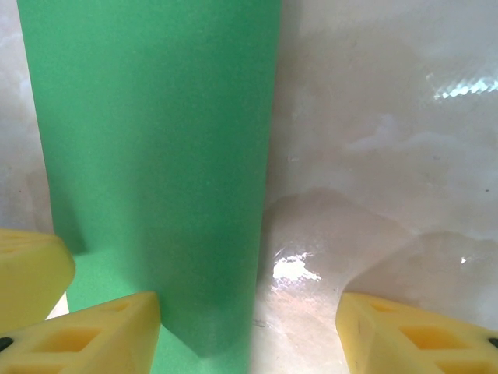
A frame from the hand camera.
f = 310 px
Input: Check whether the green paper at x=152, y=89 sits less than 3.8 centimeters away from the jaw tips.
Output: No
